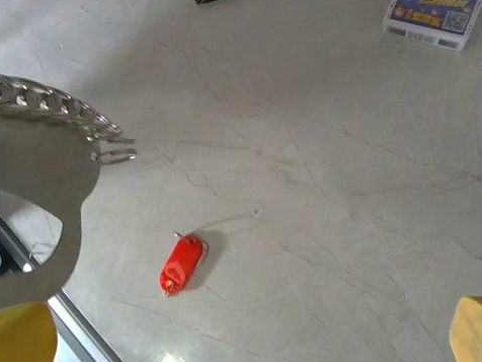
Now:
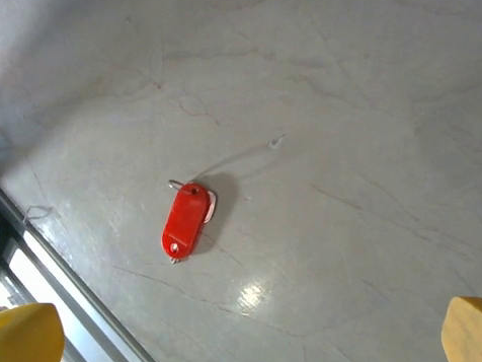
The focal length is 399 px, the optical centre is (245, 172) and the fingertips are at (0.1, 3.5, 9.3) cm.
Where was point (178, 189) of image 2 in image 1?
[179, 239]
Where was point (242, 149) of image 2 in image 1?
[231, 214]
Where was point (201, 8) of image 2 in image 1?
[211, 112]
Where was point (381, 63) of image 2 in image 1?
[332, 168]
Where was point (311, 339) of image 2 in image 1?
[270, 357]
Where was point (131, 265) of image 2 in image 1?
[127, 297]
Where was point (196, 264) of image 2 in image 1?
[186, 298]
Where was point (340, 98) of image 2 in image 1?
[304, 188]
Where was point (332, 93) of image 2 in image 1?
[299, 183]
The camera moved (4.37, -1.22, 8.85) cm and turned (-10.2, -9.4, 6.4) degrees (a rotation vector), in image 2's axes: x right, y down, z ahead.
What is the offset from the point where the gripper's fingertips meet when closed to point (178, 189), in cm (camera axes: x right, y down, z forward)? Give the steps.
Same point in image 1: (179, 239)
Lens distortion: small
With the camera's turn undone = (179, 239) rotated by (10.2, 9.4, -6.4) degrees = (249, 170)
Shift in x = 249 - 178 = 71 px
Pixels from centre = 249 - 245 = 4 px
Depth = (focal length * move right - pixels from centre * move ahead) / shift = (399 * 4.37 - 4 * 8.85) / 71 = (1743.63 - 35.4) / 71 = 1708.23 / 71 = 24.1 cm
Right of the camera = (x - centre x) * depth / focal length = (178 - 245) * 24.1 / 399 = -4.0 cm
Down from the camera = (y - centre y) * depth / focal length = (189 - 172) * 24.1 / 399 = 1.0 cm
Offset = (right, down, depth) - fingertips = (-4.0, 1.0, 24.1) - (0.1, 3.5, 9.3) = (-4.1, -2.5, 14.8) cm
Would closing now pinch that exact spot? no
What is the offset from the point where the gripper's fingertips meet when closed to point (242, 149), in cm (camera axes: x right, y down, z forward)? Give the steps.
Same point in image 1: (231, 214)
Lens distortion: small
With the camera's turn undone = (231, 214) rotated by (10.2, 9.4, -6.4) degrees = (298, 140)
Shift in x = 298 - 242 = 56 px
Pixels from centre = 298 - 245 = 53 px
Depth = (focal length * move right - pixels from centre * move ahead) / shift = (399 * 4.37 - 53 * 8.85) / 56 = (1743.63 - 469.05) / 56 = 1274.58 / 56 = 22.8 cm
Right of the camera = (x - centre x) * depth / focal length = (242 - 245) * 22.8 / 399 = -0.2 cm
Down from the camera = (y - centre y) * depth / focal length = (149 - 172) * 22.8 / 399 = -1.3 cm
Offset = (right, down, depth) - fingertips = (-0.2, -1.3, 22.8) - (0.1, 3.5, 9.3) = (-0.3, -4.8, 13.5) cm
Would closing now pinch that exact spot? no
